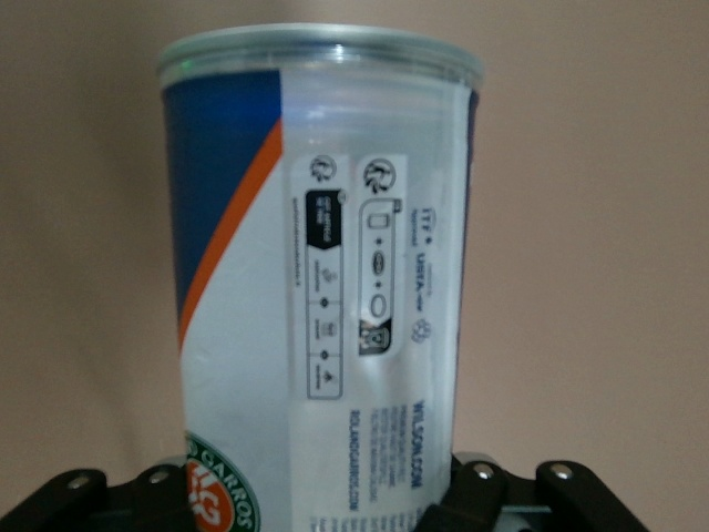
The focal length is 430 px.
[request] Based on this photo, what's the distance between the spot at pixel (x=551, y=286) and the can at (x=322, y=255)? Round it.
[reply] ~9 in.
